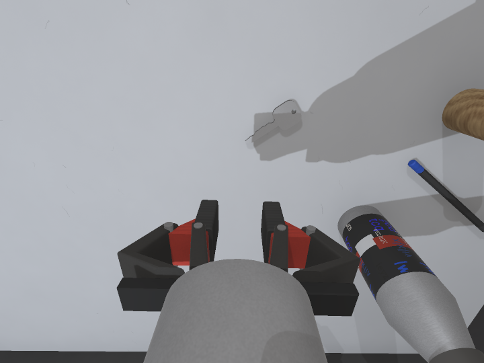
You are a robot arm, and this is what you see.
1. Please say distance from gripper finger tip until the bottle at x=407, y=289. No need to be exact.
0.12 m, roughly.
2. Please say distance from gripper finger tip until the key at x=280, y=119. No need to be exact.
0.10 m, roughly.
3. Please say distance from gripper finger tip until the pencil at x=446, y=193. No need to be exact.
0.21 m, roughly.
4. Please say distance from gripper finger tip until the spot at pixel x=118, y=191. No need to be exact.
0.16 m, roughly.
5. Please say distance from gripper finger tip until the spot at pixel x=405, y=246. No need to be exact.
0.14 m, roughly.
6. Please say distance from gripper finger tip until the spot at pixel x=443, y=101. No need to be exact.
0.20 m, roughly.
